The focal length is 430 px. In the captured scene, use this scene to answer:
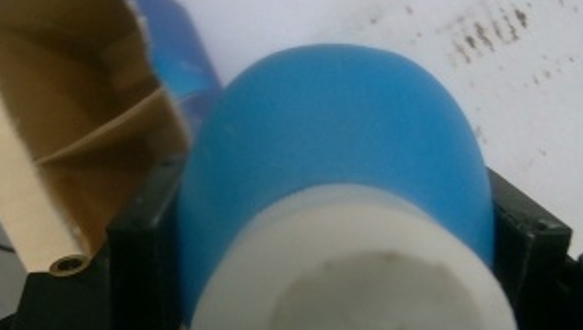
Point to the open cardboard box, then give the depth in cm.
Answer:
(70, 110), 31.9 cm

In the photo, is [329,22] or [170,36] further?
[329,22]

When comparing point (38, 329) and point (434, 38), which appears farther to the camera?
point (434, 38)

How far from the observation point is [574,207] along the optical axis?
1.300 feet

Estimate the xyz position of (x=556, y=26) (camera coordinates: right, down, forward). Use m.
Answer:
(0.226, -0.119, 0.378)

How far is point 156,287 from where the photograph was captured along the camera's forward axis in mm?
76

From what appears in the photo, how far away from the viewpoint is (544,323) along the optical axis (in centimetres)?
8.0

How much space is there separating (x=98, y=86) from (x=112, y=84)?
0.03 metres

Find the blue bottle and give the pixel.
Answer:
(331, 160)

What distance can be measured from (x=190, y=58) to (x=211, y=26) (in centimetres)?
8.6

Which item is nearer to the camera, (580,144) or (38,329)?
(38,329)

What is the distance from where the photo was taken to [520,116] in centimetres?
39.0

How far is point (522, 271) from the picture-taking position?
0.08 meters

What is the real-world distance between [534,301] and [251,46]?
35.8cm

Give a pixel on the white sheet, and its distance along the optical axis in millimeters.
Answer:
[408, 10], 386 millimeters

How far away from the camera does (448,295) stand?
0.06 metres

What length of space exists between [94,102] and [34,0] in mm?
99

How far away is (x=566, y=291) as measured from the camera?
0.08m

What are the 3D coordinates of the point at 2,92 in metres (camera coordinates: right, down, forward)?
(-0.179, -0.045, 0.258)

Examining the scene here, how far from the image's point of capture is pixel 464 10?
38.2cm
